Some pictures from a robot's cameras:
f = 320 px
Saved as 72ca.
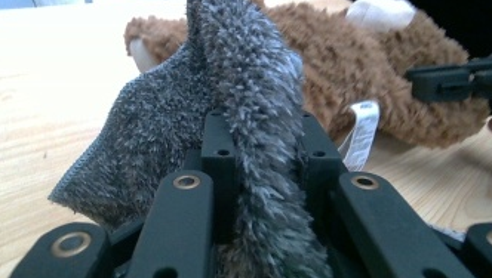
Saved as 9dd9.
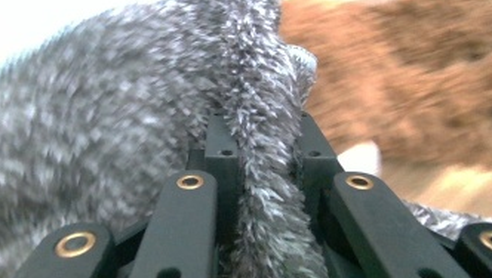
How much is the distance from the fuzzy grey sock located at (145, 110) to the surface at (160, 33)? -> Roughly 1.1 in in a straight line.
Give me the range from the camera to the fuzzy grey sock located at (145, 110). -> It's roughly 3.9 in from the lens.
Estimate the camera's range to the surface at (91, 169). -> 3.8 in, roughly.
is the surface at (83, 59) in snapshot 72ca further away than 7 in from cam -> yep
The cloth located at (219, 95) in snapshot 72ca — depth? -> Maybe 4.2 in.
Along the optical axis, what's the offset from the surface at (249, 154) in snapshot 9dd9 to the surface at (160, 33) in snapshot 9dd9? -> Depth difference is 1.0 in.
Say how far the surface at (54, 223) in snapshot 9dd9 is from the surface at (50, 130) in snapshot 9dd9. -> 1.1 in
